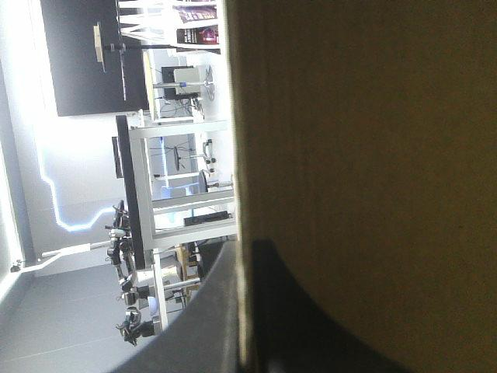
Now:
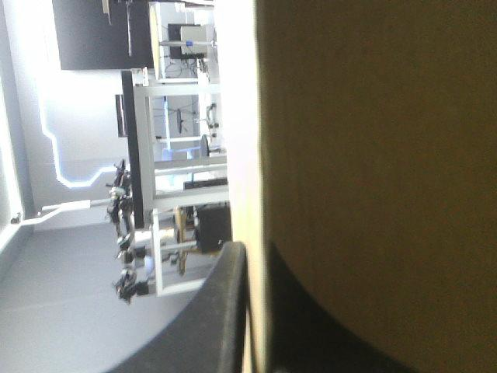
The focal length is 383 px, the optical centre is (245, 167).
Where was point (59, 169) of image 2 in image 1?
[58, 213]
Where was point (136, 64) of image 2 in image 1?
[131, 107]
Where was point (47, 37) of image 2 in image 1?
[44, 86]
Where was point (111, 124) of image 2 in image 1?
[108, 166]
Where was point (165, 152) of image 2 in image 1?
[163, 190]
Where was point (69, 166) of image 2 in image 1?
[68, 210]
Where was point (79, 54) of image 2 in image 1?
[75, 100]
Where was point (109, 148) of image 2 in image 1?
[107, 189]
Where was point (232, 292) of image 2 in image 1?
moved
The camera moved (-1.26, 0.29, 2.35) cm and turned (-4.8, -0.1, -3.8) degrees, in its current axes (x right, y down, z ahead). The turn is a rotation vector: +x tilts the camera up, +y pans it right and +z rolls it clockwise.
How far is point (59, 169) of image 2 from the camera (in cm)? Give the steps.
Match in image 1: (58, 213)
Lens distortion: small
With the camera's turn undone = (58, 213) rotated by (4.8, 0.1, 3.8) degrees = (58, 168)
Disparity in x = 58 - 59 = -1 px, too small to triangulate
Depth by eye ≈ 437.8 cm
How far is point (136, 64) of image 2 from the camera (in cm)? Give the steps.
Match in image 1: (131, 107)
Lens distortion: small
With the camera's turn undone = (131, 107) rotated by (4.8, 0.1, 3.8) degrees = (135, 66)
Disparity in y = 66 - 64 = 2 px, too small to triangulate
Depth by eye ≈ 422.3 cm
